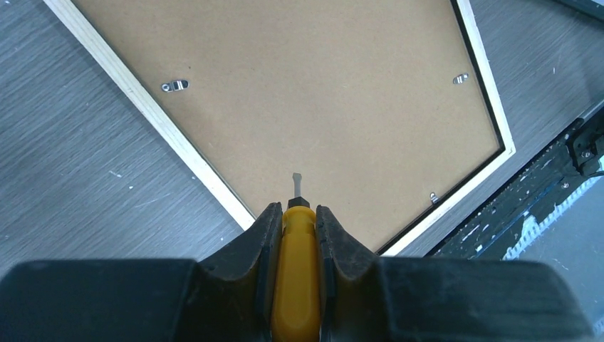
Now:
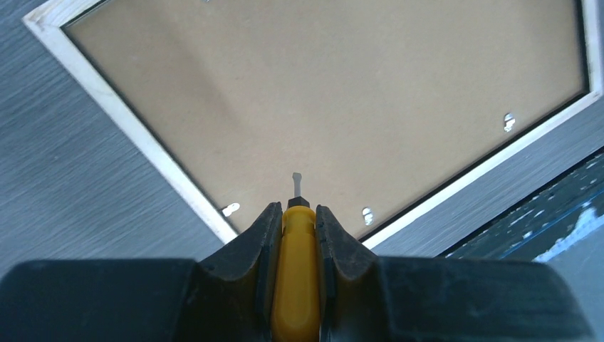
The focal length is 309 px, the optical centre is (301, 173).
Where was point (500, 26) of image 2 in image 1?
[416, 70]
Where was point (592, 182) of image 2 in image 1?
[528, 192]
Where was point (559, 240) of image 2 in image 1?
[509, 248]
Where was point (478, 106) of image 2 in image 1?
[410, 140]
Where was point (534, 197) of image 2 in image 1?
[479, 213]
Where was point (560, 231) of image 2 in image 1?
[508, 241]
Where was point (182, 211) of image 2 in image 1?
hidden
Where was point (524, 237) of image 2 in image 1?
[477, 250]
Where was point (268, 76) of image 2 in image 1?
[209, 138]
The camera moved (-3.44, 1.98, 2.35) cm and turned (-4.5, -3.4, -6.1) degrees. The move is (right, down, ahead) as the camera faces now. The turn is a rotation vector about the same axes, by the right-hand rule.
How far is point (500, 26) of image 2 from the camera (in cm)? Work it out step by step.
In image 1: (416, 70)
Lens distortion: small
Corrected for the turn = (416, 70) rotated by (4.5, 3.4, 6.1) degrees = (453, 54)
Disparity in x = 453 - 500 = -47 px
Pixels from centre = 453 - 301 = 152 px
Depth = (focal length × move right - pixels from centre × move ahead) / disparity = (309 × (-3.44) - 152 × 2.35) / (-47) = (-1062.96 - 357.2) / (-47) = -1420.16 / (-47) = 30.2 cm
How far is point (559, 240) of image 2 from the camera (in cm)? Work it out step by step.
In image 1: (509, 248)
Lens distortion: small
Corrected for the turn = (509, 248) rotated by (4.5, 3.4, 6.1) degrees = (524, 248)
Disparity in x = 524 - 559 = -35 px
Pixels from centre = 524 - 301 = 223 px
Depth = (focal length × move right - pixels from centre × move ahead) / disparity = (309 × (-3.44) - 223 × 2.35) / (-35) = (-1062.96 - 524.05) / (-35) = -1587.01 / (-35) = 45.3 cm
